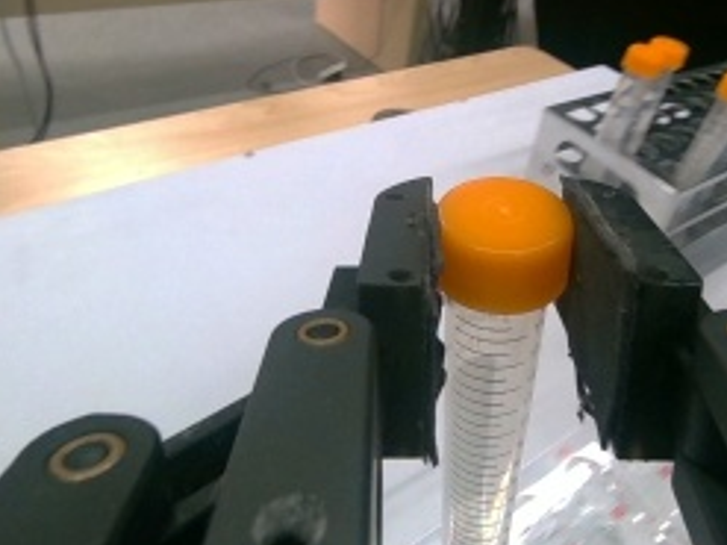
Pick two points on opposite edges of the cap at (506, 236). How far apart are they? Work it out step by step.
Actual size ~ 2.2 cm
Edge pixels: (506, 178), (506, 313)
Size in the image = 313 - 178 = 135 px
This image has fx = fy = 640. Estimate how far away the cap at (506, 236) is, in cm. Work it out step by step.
Distance = focal length * actual size / size in the image = 640 * 2.2 / 135 = 10.4 cm
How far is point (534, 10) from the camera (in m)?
1.610
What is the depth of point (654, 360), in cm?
7.9
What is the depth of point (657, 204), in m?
0.354
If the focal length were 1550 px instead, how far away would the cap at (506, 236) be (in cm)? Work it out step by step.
Distance = focal length * actual size / size in the image = 1550 * 2.2 / 135 = 25.3 cm
